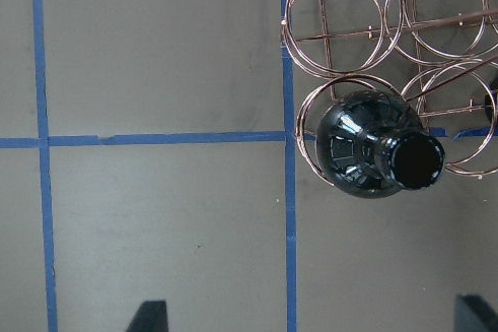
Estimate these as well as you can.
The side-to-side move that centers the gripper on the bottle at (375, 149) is 4.0 centimeters to the right.
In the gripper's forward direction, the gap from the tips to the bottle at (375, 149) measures 8.4 centimeters.
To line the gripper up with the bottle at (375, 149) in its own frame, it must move 4.3 centimeters up.
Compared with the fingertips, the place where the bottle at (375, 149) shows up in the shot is higher.
